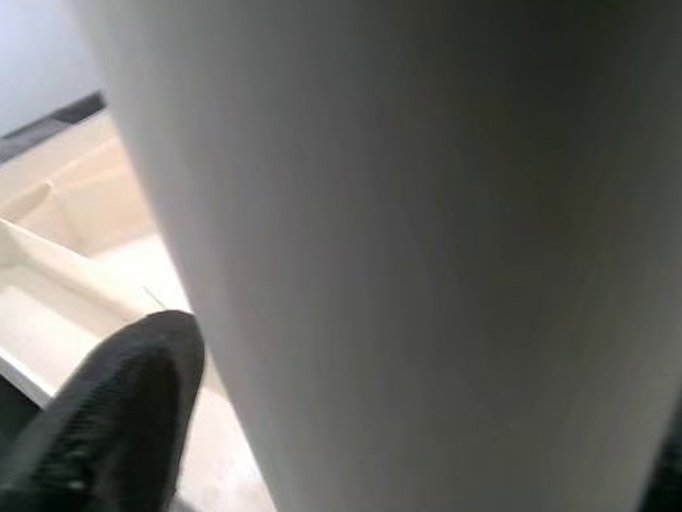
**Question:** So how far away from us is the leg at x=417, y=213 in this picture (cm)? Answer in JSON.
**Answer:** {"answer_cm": 4.5}

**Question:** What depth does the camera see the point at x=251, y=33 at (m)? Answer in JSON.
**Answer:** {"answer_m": 0.042}

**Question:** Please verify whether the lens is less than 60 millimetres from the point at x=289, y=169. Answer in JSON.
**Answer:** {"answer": true}

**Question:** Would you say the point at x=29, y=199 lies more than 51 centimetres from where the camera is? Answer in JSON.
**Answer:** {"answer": false}

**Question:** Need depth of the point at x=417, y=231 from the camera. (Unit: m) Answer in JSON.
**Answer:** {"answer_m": 0.046}

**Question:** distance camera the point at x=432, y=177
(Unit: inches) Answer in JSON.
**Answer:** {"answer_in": 1.7}

